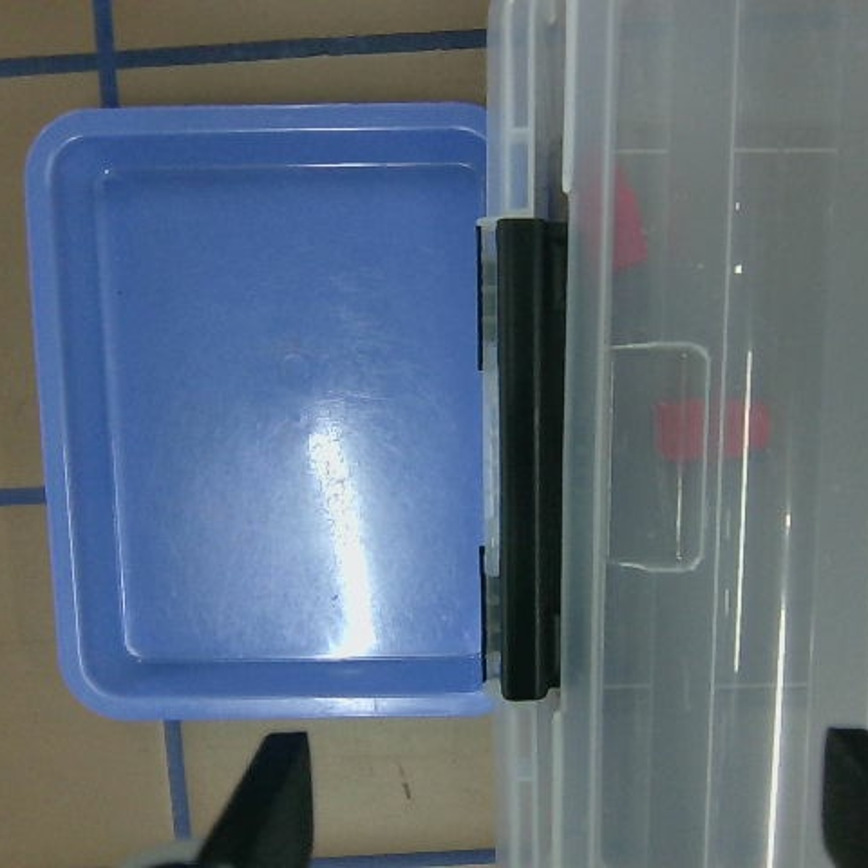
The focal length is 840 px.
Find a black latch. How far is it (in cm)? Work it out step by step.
Pixel: (528, 245)
Opposite edges: (531, 219), (531, 698)
Apparent span = 698 - 219 = 479 px
Physical span ≈ 17.7 cm
Depth = focal length * physical span / apparent span = 840 * 17.7 / 479 = 31.0 cm
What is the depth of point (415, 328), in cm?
47.3
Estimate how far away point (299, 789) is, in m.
0.137
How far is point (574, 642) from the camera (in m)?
0.321
